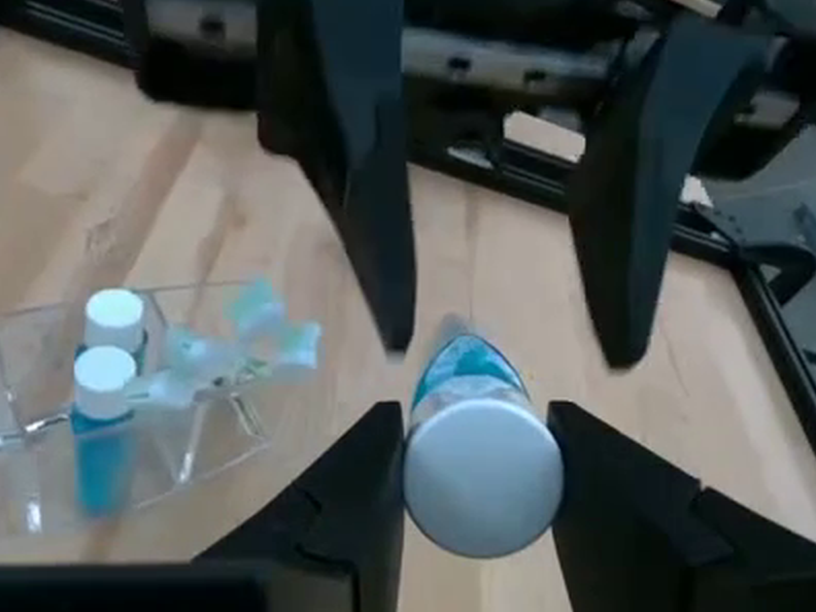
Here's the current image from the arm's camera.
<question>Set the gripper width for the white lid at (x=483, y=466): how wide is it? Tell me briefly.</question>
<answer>The white lid at (x=483, y=466): about 2.1 centimeters.</answer>
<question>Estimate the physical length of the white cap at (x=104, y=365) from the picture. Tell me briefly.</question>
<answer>I'd put the white cap at (x=104, y=365) at 2.8 centimeters.</answer>
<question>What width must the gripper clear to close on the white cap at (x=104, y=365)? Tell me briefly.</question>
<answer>The white cap at (x=104, y=365): about 1.9 centimeters.</answer>
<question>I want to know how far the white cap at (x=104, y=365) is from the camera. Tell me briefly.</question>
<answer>Depth: 25.5 centimeters.</answer>
